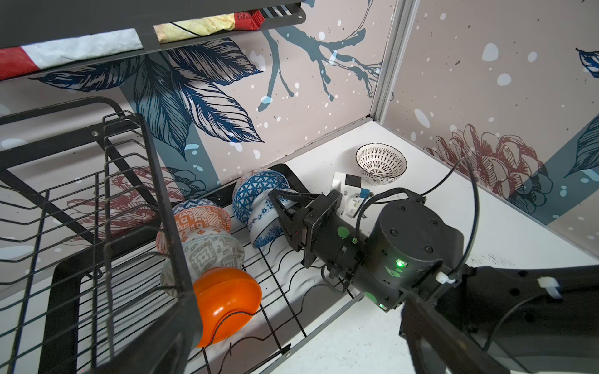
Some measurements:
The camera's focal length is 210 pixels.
Which is at less depth: point (x=450, y=125) or point (x=392, y=338)?
I'd say point (x=392, y=338).
what is distance between the blue floral bowl at (x=264, y=227) and point (x=93, y=113)
Roughly 322 mm.
Camera distance of point (x=204, y=354)?
Maybe 301 mm.
What's the depth of the blue floral bowl at (x=264, y=227) in this frame?
Looks like 307 mm.
What's the straight distance from point (x=204, y=354) over to point (x=105, y=110)?
My estimate is 386 mm.
is point (x=527, y=263) behind point (x=93, y=113) depth-wise
Yes
I want to know how far point (x=450, y=125) is from point (x=392, y=338).
Estimated: 529 mm.
Say how far point (x=527, y=263) is from point (x=311, y=321).
416 mm or so.
